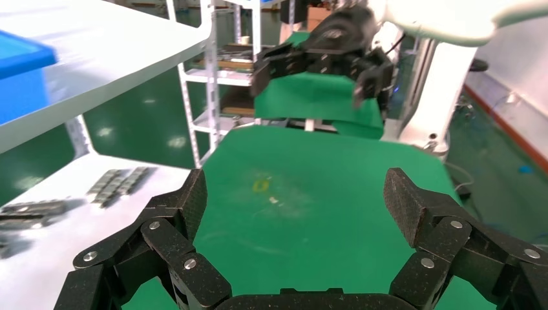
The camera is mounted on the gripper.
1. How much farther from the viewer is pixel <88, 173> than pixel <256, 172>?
Estimated 5.1 inches.
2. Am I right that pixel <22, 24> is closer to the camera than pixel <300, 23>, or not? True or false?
true
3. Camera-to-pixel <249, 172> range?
Depth: 26.0 inches.
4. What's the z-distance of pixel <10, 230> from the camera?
I'd say 24.3 inches.
